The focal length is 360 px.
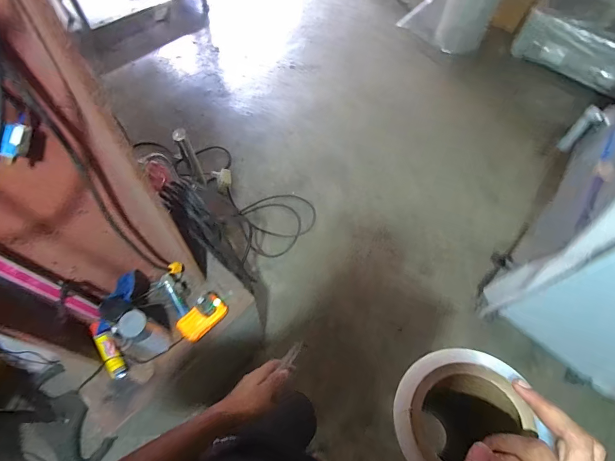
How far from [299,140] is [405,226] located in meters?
0.772

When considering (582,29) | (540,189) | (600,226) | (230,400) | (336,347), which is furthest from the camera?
(582,29)

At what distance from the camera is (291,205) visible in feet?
5.996

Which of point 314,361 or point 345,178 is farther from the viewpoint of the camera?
point 345,178

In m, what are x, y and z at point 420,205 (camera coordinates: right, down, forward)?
(0.589, -0.134, 1.908)

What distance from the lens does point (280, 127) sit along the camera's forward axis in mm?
2109

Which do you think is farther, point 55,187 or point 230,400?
point 55,187

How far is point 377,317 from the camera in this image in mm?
1559

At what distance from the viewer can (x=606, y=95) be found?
86.74 inches

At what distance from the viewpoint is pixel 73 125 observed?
591 millimetres

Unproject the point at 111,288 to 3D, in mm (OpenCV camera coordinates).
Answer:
(-527, 155, 944)

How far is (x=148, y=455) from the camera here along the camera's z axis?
1.561 feet

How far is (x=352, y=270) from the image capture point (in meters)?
1.684

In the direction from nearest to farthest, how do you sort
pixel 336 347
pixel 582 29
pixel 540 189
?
1. pixel 336 347
2. pixel 540 189
3. pixel 582 29

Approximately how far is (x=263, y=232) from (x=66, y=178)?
1111 millimetres

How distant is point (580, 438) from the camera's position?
10.32 inches

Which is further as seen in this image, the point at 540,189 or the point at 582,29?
the point at 582,29

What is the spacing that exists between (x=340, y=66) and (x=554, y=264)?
6.122ft

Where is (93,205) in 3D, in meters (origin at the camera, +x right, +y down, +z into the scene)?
(-0.445, -0.053, 0.728)

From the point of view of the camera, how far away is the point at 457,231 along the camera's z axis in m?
1.858

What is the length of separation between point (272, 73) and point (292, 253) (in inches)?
52.75

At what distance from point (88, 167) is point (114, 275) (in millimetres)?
374

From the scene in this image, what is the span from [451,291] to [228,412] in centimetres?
134.7
